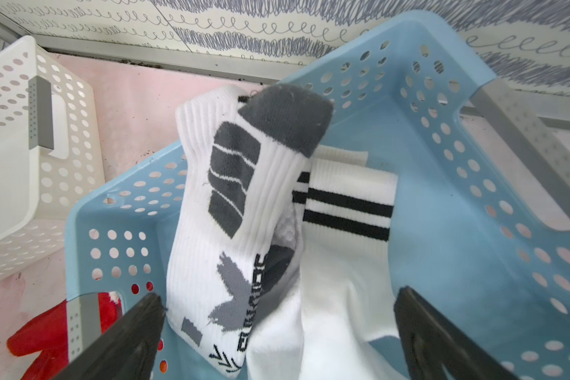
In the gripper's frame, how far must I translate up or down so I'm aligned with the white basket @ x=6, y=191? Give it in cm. down: 8.8 centimeters
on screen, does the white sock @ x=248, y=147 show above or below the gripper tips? above
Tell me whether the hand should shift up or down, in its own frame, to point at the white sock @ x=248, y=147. up
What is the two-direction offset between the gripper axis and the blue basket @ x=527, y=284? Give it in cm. right: 16.9 centimeters; down: 5.3 centimeters
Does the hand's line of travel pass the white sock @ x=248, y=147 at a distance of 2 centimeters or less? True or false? false
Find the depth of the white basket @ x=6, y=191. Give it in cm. 32.9 centimeters
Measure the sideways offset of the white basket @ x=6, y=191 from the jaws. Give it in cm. left: 36.5 centimeters
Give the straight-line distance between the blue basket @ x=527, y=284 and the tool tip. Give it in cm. 18.5 centimeters
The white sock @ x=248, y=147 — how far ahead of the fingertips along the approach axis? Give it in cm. 5.8 centimeters
